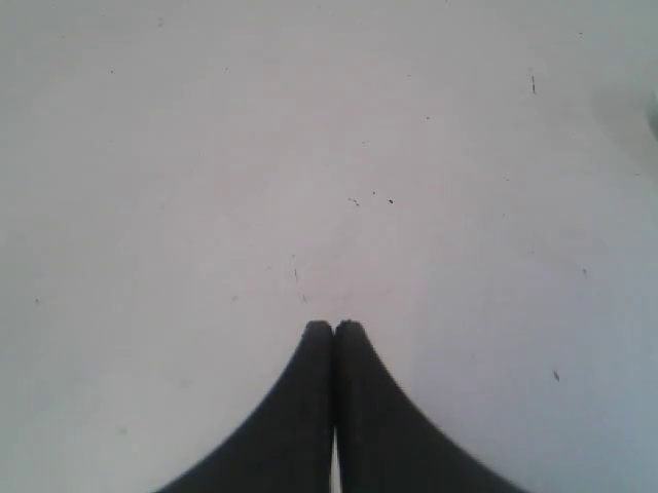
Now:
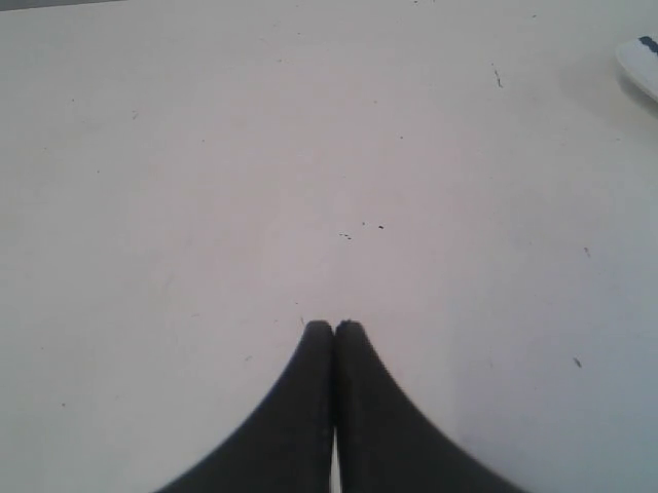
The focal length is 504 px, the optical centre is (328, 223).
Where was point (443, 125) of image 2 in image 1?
[470, 117]
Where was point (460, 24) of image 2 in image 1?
[505, 21]
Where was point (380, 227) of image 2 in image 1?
[389, 201]
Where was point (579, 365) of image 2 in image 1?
[557, 377]
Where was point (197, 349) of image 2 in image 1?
[184, 278]
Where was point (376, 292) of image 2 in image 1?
[374, 263]
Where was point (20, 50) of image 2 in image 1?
out of view
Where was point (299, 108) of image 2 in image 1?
[329, 63]
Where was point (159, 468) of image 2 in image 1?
[124, 385]
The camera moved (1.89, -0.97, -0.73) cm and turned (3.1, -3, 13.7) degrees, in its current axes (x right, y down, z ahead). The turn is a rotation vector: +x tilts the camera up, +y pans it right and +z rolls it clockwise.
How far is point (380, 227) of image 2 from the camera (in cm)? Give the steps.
Match in image 1: (389, 201)
Lens distortion: small
Corrected for the turn = (389, 201) rotated by (-3.1, 3, -13.7) degrees = (412, 211)
Shift in x = 412 − 380 = 32 px
Pixels from centre = 412 − 328 = 84 px
Depth = (focal length × move right − pixels from centre × move ahead) ÷ shift = (504 × 1.89 − 84 × (-0.73)) ÷ 32 = (952.56 − (-61.32)) ÷ 32 = 1013.88 ÷ 32 = 31.7 cm
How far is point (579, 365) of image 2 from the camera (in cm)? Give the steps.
Match in image 1: (557, 377)
Lens distortion: small
Corrected for the turn = (557, 377) rotated by (-3.1, 3, -13.7) degrees = (628, 347)
Shift in x = 628 − 579 = 49 px
Pixels from centre = 628 − 328 = 300 px
Depth = (focal length × move right − pixels from centre × move ahead) ÷ shift = (504 × 1.89 − 300 × (-0.73)) ÷ 49 = (952.56 − (-219)) ÷ 49 = 1171.56 ÷ 49 = 23.9 cm
